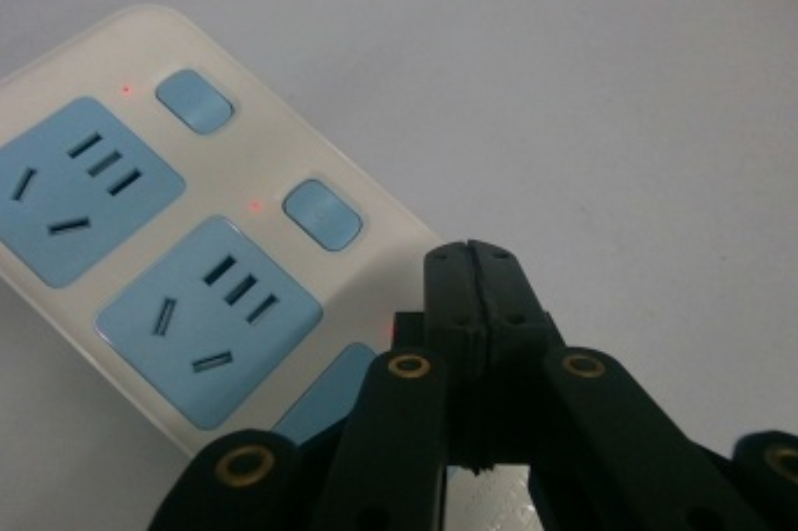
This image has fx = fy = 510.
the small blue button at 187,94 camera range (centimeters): 12.1
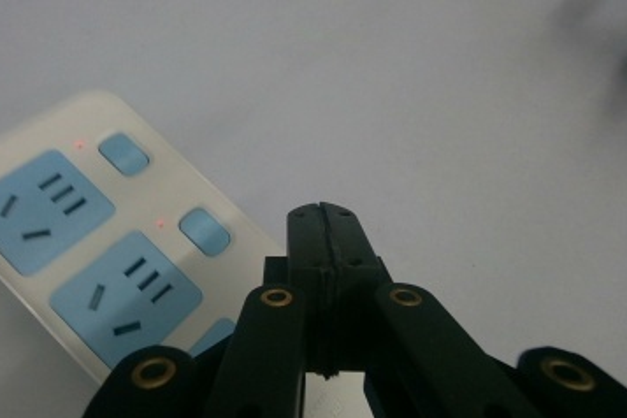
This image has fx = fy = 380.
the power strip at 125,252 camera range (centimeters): 12.5
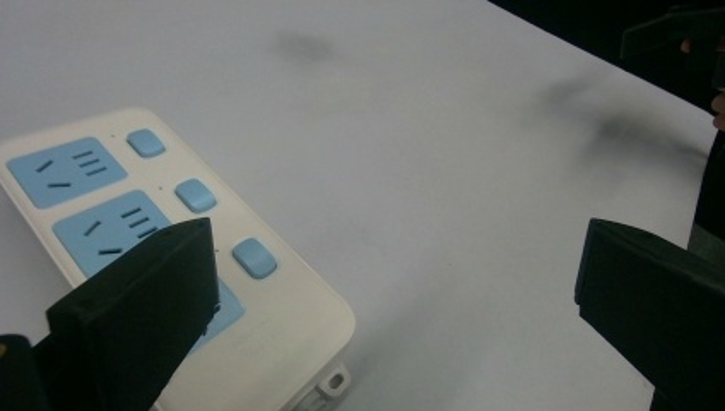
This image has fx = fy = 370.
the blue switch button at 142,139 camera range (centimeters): 18.0
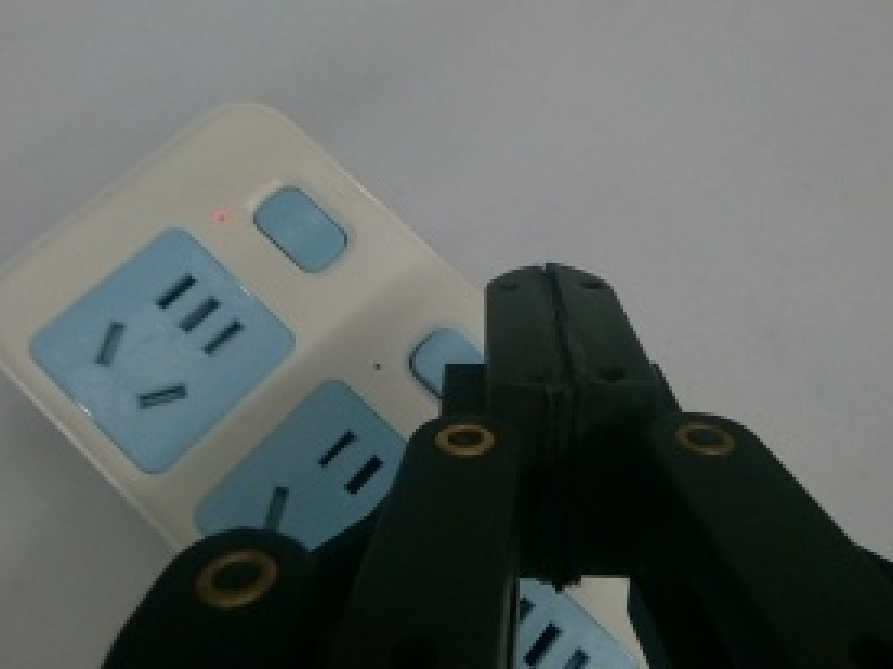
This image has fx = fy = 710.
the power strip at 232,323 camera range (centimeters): 12.9
